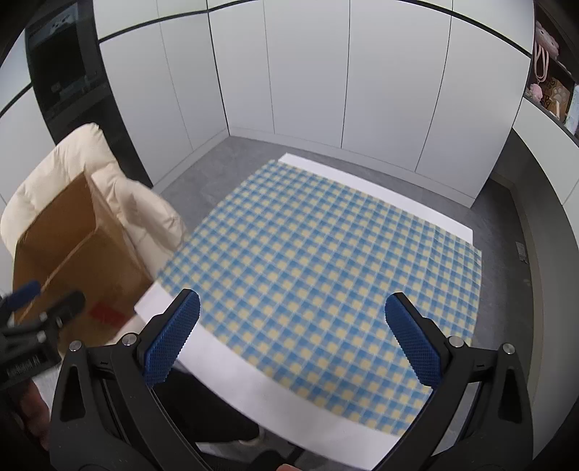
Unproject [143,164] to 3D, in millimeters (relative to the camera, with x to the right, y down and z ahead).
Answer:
(-848, -374, 1048)

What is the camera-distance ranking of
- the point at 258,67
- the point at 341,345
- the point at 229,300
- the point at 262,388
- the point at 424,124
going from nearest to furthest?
1. the point at 262,388
2. the point at 341,345
3. the point at 229,300
4. the point at 424,124
5. the point at 258,67

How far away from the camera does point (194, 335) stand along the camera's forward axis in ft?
1.017

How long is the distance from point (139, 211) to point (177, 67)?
1.061 meters

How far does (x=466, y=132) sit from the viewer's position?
0.778 metres

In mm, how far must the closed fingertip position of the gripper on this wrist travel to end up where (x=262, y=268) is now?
264

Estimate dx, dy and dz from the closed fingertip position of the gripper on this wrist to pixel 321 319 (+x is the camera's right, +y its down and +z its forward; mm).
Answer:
(47, 104, 197)

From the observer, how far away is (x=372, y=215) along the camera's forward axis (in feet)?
1.485

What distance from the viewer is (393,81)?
81.5 centimetres

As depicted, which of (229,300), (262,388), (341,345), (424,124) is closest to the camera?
(262,388)

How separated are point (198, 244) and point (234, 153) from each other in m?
1.179

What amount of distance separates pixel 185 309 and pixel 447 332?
1.316 feet

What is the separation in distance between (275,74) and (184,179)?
0.867 metres

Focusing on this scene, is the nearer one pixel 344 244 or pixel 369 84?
pixel 344 244

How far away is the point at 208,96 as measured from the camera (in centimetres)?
125.9

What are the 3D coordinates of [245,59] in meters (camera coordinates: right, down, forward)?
(-0.272, -1.037, 1.056)

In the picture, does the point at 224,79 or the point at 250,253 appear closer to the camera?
the point at 250,253

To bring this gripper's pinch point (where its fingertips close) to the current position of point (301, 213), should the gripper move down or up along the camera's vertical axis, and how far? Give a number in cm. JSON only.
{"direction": "up", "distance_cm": 6.9}

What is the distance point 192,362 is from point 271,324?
14.6 centimetres

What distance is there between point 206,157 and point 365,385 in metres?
1.571

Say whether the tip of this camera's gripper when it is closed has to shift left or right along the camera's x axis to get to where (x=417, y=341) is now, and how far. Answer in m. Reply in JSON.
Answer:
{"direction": "right", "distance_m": 0.049}

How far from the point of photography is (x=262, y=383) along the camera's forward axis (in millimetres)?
266

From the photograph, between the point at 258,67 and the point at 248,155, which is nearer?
the point at 258,67

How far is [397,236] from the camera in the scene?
1.363 feet

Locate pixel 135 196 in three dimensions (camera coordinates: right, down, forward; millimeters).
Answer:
(-361, -75, 427)

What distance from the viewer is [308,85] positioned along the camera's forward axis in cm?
105.1

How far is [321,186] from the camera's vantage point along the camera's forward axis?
51.4 cm
